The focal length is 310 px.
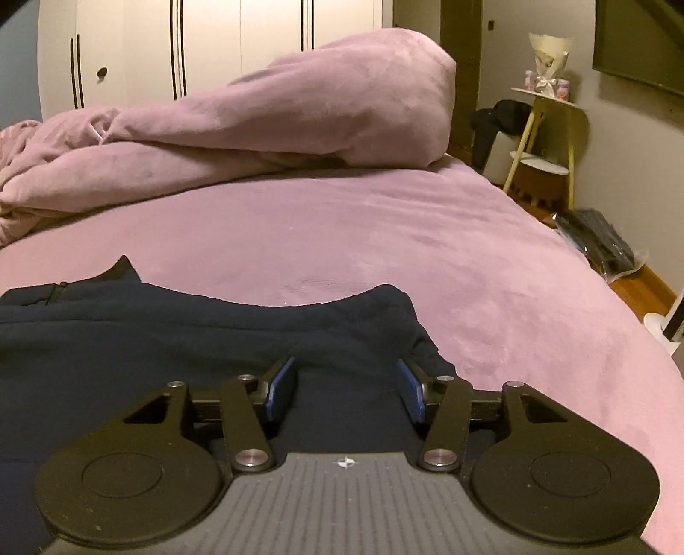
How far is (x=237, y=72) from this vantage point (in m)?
1.52

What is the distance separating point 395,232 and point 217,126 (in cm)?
32.5

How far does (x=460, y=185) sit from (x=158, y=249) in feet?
1.34

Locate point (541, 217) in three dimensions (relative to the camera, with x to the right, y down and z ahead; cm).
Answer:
(113.5, -40.2, 157.2)

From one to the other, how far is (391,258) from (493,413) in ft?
0.67

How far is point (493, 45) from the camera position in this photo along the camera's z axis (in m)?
1.90

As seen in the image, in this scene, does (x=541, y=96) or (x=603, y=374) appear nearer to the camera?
(x=603, y=374)

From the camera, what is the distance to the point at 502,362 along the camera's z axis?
0.593 feet

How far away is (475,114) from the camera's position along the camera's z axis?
190.4 cm

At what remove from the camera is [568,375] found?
0.544ft

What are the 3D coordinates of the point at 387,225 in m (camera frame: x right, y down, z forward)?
(0.043, -0.063, 0.325)

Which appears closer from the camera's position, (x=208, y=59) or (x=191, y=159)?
(x=191, y=159)

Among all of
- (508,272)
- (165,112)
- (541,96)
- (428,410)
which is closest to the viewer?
(428,410)

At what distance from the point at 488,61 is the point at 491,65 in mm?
68

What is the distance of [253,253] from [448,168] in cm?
36.8

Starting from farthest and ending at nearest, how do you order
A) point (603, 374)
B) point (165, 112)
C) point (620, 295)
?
point (620, 295) > point (165, 112) > point (603, 374)

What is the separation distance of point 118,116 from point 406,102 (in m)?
0.55

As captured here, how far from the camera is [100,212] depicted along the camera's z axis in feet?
1.43

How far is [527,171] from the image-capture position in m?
1.57

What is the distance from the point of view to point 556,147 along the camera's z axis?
152.8cm

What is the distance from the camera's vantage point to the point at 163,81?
1437 mm

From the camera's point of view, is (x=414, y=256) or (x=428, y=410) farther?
(x=414, y=256)

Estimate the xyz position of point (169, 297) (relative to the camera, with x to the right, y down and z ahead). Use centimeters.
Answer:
(-9.5, 0.6, 15.4)
